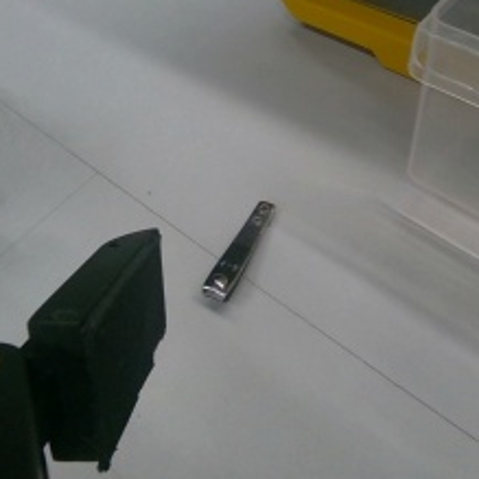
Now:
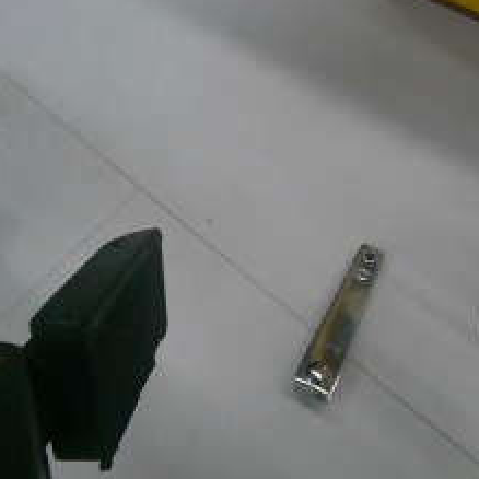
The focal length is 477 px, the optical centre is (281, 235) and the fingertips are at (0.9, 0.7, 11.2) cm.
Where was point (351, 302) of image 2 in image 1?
[247, 237]
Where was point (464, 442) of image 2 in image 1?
[325, 328]
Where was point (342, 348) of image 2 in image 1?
[238, 267]
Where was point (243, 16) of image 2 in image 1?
[181, 48]
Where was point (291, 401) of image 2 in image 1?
[200, 306]
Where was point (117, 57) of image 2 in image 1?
[82, 80]
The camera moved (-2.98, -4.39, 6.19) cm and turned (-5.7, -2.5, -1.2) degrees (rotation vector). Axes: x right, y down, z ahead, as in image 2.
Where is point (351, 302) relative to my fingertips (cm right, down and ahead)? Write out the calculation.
In image 1: (247, 237)
Lens distortion: small
Without the rotation = (247, 237) rotated by (5.7, 2.5, 1.2) degrees = (268, 189)
Parallax in y = 189 - 302 = -113 px
Pixels from centre = 189 - 235 = -46 px
Depth = (focal length · move down - pixels from centre · move ahead) / parallax = (477 · (-4.39) - (-46) · 6.19) / (-113) = (-2094.03 - (-284.74)) / (-113) = -1809.29 / (-113) = 16.0 cm
Right of the camera = (x - centre x) · depth / focal length = (351 - 281) · 16.0 / 477 = 2.3 cm
Down from the camera = (y - centre y) · depth / focal length = (302 - 235) · 16.0 / 477 = 2.2 cm
From the fingertips = (right, down, depth) - fingertips = (2.3, 2.2, 16.0) - (0.9, 0.7, 11.2) = (1.4, 1.5, 4.8) cm
Between the fingers? no
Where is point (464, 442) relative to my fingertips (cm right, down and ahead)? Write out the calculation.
In image 1: (325, 328)
Lens distortion: small
Without the rotation = (325, 328) rotated by (5.7, 2.5, 1.2) degrees = (344, 281)
Parallax in y = 281 - 442 = -161 px
Pixels from centre = 281 - 235 = 46 px
Depth = (focal length · move down - pixels from centre · move ahead) / parallax = (477 · (-4.39) - 46 · 6.19) / (-161) = (-2094.03 - 284.74) / (-161) = -2378.77 / (-161) = 14.8 cm
Right of the camera = (x - centre x) · depth / focal length = (464 - 281) · 14.8 / 477 = 5.7 cm
Down from the camera = (y - centre y) · depth / focal length = (442 - 235) · 14.8 / 477 = 6.4 cm
From the fingertips = (right, down, depth) - fingertips = (5.7, 6.4, 14.8) - (0.9, 0.7, 11.2) = (4.8, 5.7, 3.6) cm
Between the fingers? no
